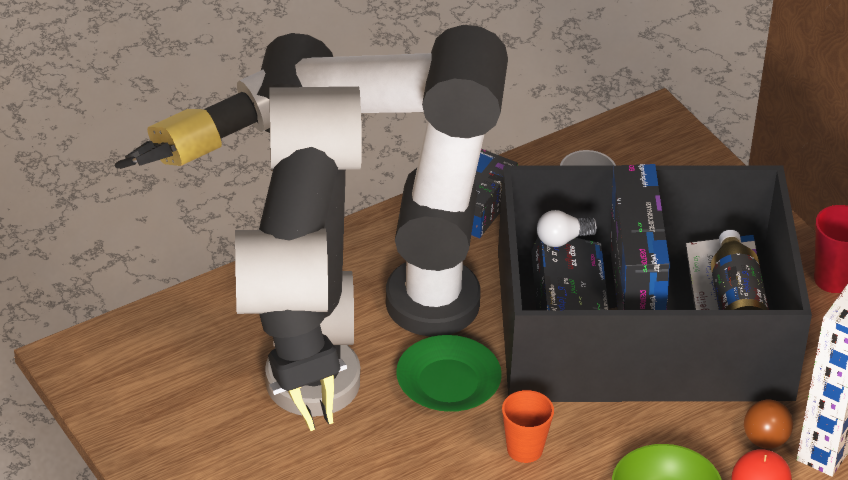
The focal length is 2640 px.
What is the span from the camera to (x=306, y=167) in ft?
10.30

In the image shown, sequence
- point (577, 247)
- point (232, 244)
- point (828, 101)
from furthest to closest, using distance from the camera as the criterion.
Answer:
point (232, 244), point (828, 101), point (577, 247)

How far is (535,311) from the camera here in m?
3.54

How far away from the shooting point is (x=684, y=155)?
403.6 cm

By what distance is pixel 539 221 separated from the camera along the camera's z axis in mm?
3701

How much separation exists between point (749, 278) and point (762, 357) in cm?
11.1

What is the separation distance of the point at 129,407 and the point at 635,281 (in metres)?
0.71

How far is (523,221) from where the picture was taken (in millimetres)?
3817

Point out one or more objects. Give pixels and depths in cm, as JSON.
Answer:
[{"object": "bottle", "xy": [737, 275], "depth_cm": 363.4}, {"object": "cup", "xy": [526, 424], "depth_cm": 359.4}]

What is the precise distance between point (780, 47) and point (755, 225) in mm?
483

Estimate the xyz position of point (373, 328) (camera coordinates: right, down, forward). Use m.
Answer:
(-0.072, 0.126, 3.751)

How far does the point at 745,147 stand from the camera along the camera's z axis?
5343 millimetres

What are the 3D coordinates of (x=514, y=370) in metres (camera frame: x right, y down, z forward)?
(0.124, 0.178, 3.611)

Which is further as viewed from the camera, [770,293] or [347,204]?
[347,204]

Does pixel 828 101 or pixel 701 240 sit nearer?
pixel 701 240

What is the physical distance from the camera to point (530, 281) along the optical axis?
3.82 metres

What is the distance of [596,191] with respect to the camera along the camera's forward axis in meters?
3.78

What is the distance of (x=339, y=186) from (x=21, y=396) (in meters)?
1.70
